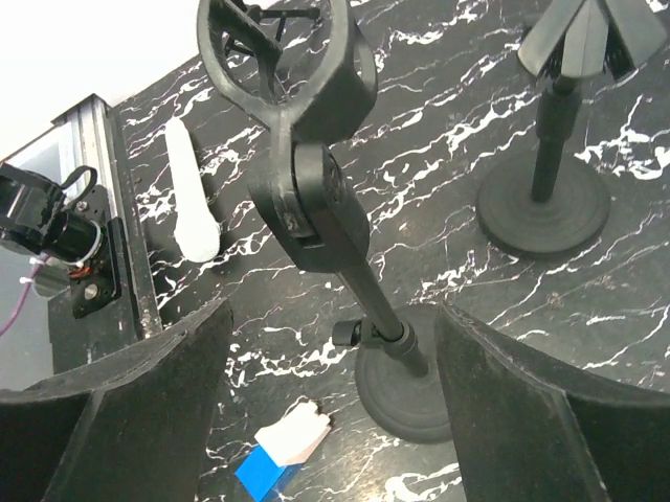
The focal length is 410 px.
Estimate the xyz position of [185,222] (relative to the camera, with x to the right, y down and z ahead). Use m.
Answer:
(-0.169, -0.037, 0.462)

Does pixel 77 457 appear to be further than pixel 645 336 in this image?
No

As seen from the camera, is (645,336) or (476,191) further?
(476,191)

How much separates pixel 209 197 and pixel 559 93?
1.322 feet

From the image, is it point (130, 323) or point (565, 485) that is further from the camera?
point (130, 323)

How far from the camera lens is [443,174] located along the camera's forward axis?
421 millimetres

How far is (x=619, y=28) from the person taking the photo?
15.9 centimetres

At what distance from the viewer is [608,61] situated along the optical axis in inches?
6.73

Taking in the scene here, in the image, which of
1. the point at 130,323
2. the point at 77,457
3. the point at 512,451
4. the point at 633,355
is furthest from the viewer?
the point at 130,323

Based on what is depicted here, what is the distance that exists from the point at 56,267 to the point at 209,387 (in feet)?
1.849

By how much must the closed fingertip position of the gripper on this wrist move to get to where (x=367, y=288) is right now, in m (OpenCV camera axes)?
(0.014, -0.007, 0.015)

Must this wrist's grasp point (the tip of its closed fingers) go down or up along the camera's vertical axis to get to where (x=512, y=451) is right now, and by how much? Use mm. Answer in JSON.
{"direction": "down", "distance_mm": 20}

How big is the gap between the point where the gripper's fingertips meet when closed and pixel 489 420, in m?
0.068

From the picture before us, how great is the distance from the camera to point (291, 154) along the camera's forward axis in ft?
0.294

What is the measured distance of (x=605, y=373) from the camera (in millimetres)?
308

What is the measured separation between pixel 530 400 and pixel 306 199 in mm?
59

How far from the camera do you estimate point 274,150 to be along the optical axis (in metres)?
0.090

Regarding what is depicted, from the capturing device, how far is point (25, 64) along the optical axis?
62.7cm

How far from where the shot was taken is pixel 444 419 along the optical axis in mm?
331

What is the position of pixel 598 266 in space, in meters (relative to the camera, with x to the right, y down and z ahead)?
(0.219, 0.009, 0.339)

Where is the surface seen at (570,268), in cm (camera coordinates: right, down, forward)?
(19.9, 1.1, 34.6)

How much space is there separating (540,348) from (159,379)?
0.320m

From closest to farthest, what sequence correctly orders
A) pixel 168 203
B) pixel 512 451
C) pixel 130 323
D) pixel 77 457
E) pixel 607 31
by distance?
pixel 77 457 → pixel 512 451 → pixel 607 31 → pixel 130 323 → pixel 168 203

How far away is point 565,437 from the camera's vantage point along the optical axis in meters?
0.064

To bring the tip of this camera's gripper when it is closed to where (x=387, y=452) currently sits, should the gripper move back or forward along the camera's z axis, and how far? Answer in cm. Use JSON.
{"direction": "forward", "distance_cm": 18.8}

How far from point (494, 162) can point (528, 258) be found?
10.8 centimetres

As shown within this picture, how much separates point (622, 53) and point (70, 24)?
0.726 m
